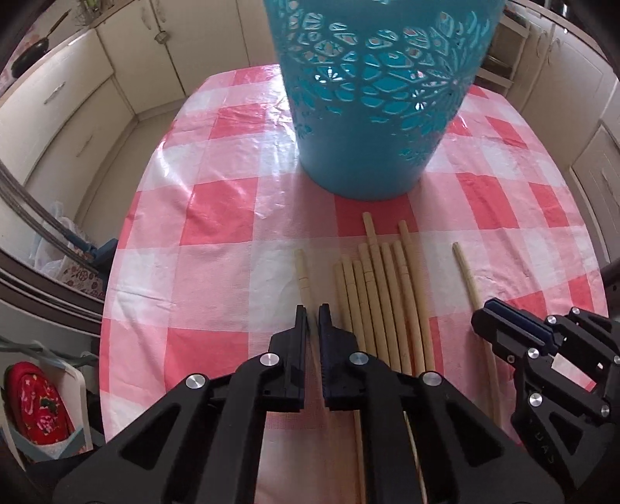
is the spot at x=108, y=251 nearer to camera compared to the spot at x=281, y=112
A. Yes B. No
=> B. No
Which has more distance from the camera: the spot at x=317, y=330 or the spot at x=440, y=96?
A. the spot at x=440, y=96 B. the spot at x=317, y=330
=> B. the spot at x=317, y=330
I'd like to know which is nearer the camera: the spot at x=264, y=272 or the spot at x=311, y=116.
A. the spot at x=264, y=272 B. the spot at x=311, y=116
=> B. the spot at x=311, y=116
